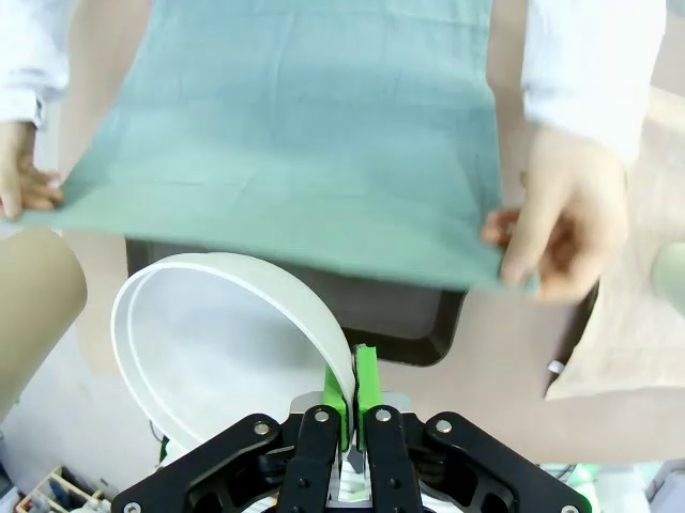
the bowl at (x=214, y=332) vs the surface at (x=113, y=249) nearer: bowl at (x=214, y=332)
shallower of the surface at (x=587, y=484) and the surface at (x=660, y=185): surface at (x=660, y=185)
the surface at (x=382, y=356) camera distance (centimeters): 40.5
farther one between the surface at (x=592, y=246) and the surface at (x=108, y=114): surface at (x=108, y=114)
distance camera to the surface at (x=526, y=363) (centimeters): 40.3
